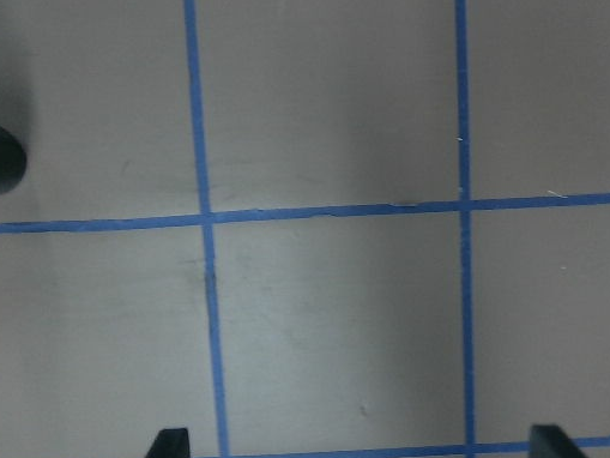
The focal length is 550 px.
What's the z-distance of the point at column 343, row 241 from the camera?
I'd estimate 51.7 centimetres.
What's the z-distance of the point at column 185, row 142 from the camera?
I'd estimate 50.8 centimetres.
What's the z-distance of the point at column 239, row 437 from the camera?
I'd estimate 53.6 centimetres.
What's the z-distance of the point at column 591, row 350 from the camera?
I'd estimate 52.6 centimetres.
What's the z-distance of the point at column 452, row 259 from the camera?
I'd estimate 51.8 centimetres.
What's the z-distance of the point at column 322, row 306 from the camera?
I'd estimate 52.3 centimetres.
